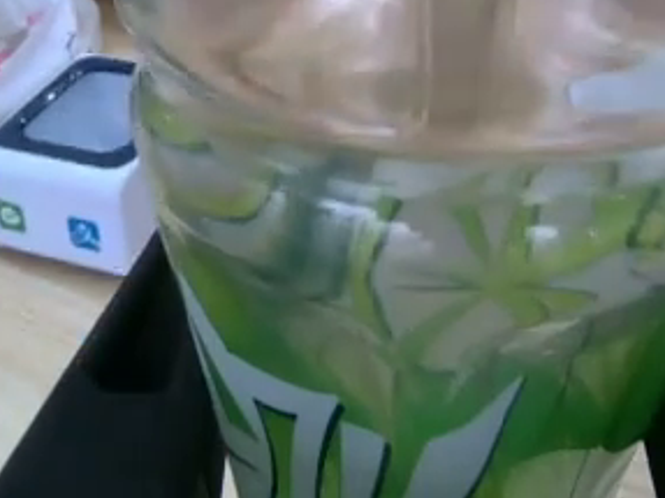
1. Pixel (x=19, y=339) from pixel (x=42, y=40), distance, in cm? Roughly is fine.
About 26 centimetres.
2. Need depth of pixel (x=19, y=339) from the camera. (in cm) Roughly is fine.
About 36 centimetres.
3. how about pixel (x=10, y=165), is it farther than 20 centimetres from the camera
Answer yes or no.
Yes.
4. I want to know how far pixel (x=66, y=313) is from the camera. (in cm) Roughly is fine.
About 37 centimetres.
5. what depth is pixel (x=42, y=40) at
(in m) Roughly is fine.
About 0.52 metres.
